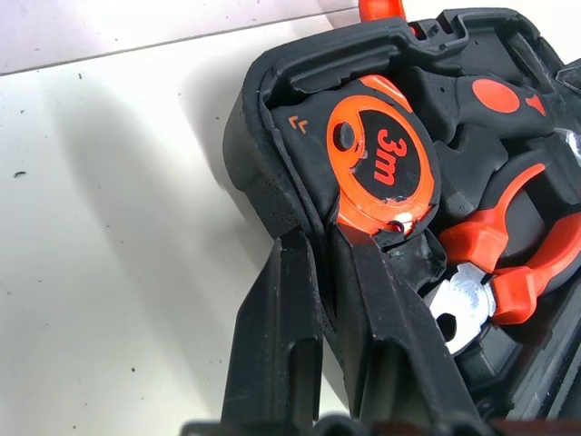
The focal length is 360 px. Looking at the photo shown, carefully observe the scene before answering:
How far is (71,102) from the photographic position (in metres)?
0.109

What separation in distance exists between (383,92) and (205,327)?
0.096 meters

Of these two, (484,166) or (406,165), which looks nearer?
(406,165)

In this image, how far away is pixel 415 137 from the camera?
0.399 feet

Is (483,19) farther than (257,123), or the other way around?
(483,19)

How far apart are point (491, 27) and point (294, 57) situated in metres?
0.139

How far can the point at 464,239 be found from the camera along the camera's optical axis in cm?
12.7

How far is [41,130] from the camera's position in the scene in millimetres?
103

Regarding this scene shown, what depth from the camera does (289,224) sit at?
0.100 meters

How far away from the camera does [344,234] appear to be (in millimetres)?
92

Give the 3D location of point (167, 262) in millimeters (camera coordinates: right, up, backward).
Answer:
(-37, -13, -108)

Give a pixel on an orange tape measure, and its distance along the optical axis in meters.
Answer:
(378, 164), 0.110 meters

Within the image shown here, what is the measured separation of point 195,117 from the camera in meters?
0.125

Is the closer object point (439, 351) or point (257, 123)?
point (439, 351)

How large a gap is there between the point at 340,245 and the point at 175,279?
5.2 centimetres

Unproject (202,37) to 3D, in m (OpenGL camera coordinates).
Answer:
(-0.033, 0.069, -0.135)

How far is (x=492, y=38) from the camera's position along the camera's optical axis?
183 mm

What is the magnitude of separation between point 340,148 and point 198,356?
73 millimetres
